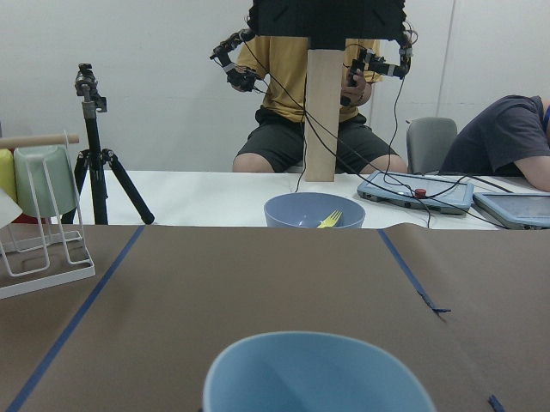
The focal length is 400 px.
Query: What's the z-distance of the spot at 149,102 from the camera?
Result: 94.3 inches
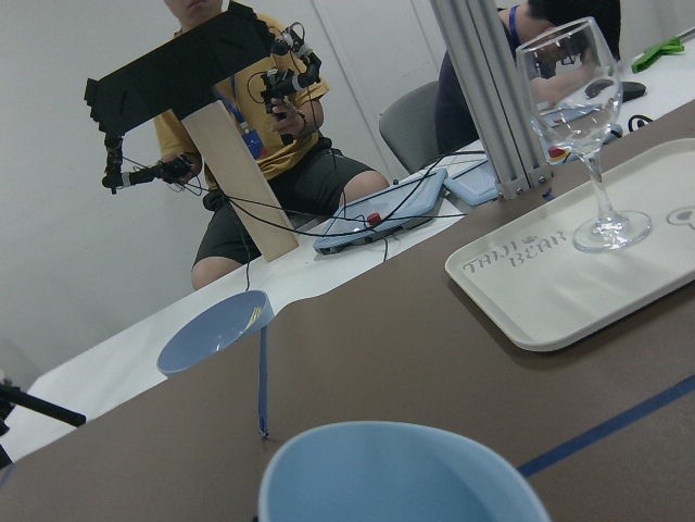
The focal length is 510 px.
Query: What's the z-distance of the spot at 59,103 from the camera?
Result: 88.1 inches
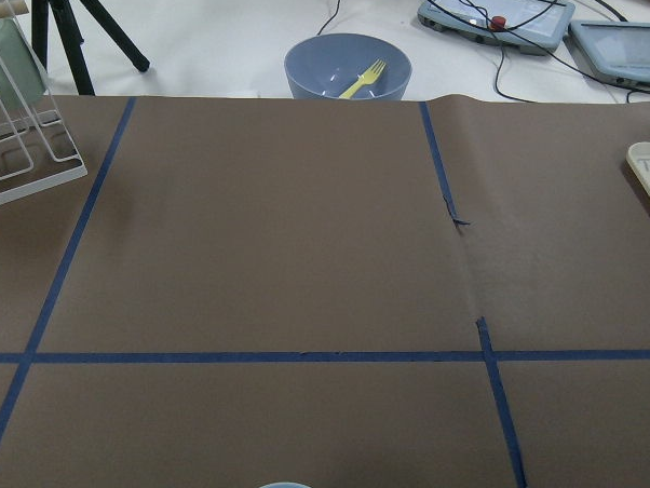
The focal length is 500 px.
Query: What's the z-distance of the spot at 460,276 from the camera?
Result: 19.8 inches
